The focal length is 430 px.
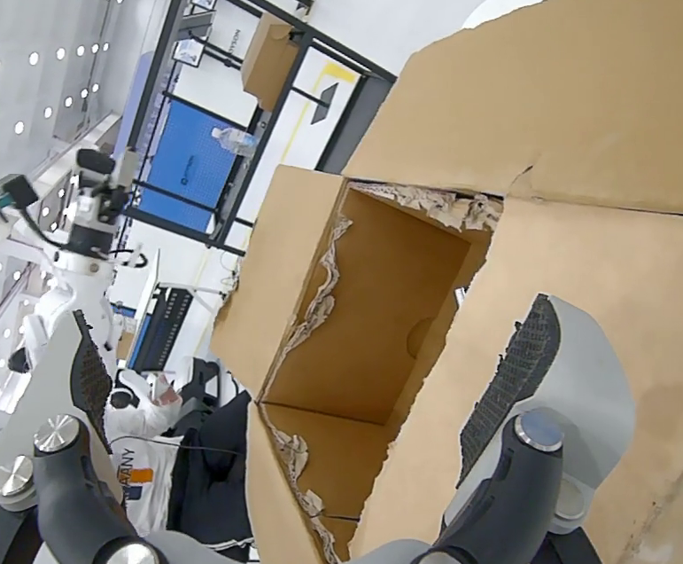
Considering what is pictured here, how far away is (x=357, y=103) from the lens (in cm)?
171.8

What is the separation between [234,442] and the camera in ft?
4.19

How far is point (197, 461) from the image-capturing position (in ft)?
4.34

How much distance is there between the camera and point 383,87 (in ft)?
5.15

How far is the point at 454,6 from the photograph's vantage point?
193.1 cm

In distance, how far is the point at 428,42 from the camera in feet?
6.75

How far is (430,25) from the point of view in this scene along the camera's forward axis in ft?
6.81

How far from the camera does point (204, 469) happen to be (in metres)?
1.31

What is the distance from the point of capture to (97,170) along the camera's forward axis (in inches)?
21.42
